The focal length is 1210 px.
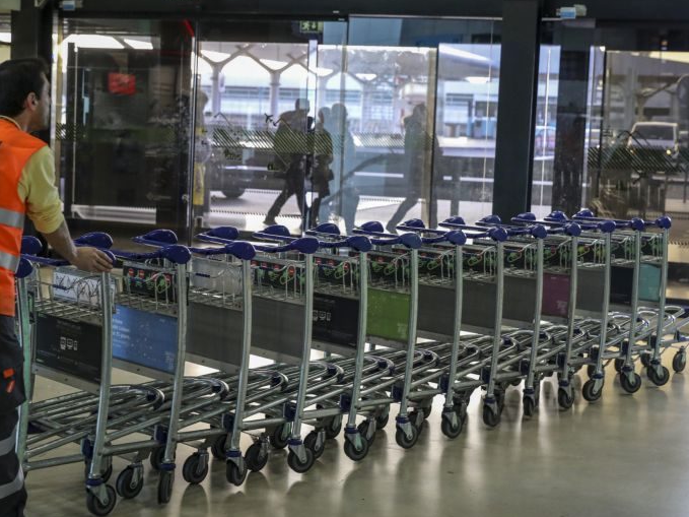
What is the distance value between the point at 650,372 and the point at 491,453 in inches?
86.4

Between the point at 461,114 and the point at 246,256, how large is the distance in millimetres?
6139

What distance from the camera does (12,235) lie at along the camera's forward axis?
3.97 m

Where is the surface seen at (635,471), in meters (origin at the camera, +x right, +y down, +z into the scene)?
(1.36, 1.00, 5.73)

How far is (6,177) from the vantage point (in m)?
3.93

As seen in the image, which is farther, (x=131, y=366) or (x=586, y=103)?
(x=586, y=103)

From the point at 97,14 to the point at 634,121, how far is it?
502cm

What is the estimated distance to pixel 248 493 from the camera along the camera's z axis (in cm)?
509

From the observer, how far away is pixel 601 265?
719 centimetres

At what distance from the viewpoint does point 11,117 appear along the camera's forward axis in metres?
4.12

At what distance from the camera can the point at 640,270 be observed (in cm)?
783

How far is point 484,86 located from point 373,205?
4.79 feet

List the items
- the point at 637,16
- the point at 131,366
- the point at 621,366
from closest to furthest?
the point at 131,366, the point at 621,366, the point at 637,16

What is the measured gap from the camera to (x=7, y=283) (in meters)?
3.97

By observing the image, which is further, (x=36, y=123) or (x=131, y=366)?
(x=131, y=366)

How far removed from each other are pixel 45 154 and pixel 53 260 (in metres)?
0.83

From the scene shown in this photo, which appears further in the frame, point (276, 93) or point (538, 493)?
point (276, 93)

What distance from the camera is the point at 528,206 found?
32.0 ft

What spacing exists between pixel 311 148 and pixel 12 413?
7.32 meters

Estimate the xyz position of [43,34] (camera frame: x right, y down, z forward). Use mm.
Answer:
(-2851, -2123, 11278)

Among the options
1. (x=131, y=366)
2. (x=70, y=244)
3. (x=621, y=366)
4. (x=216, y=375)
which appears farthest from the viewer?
(x=621, y=366)

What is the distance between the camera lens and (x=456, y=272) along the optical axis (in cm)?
604

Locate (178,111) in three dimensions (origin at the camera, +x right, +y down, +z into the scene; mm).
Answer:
(-1589, -1405, 11446)
